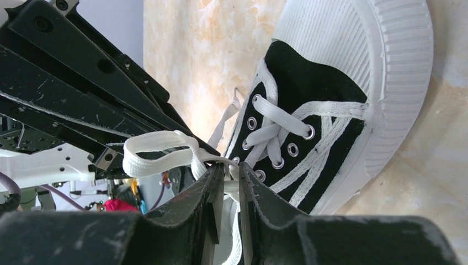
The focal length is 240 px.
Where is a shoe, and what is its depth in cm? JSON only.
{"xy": [330, 109], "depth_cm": 11.8}
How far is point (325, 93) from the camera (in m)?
0.124
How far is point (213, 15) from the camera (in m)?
0.288
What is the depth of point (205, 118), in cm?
35.2
